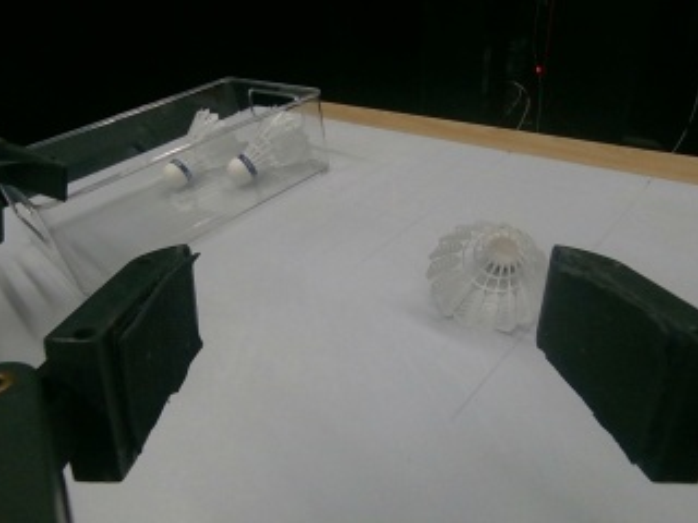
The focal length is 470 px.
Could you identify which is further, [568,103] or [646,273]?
[568,103]

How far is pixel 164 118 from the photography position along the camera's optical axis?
1.505 feet

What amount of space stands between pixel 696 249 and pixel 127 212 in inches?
14.89

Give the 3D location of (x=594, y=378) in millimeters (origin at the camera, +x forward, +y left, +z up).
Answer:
(85, -43, -21)

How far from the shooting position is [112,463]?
0.067 m

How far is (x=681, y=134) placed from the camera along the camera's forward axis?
5.098 feet

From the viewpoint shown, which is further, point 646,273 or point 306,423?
point 646,273

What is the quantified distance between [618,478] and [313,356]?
5.89 inches

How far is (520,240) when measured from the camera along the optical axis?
261mm

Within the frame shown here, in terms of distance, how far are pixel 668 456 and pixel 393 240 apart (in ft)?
0.916

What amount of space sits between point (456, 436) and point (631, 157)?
14.03 inches

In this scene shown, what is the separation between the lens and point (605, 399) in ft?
0.271

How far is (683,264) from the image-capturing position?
11.50 inches

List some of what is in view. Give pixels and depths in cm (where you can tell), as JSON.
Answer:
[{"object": "clear plastic tray", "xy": [99, 223]}, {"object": "loose white shuttlecock", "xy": [485, 275], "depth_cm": 27.2}]

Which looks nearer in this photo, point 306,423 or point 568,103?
point 306,423

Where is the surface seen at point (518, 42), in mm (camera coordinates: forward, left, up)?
(1849, -653, 851)

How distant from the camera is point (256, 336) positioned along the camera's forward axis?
280mm

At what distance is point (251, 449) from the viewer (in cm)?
21.7
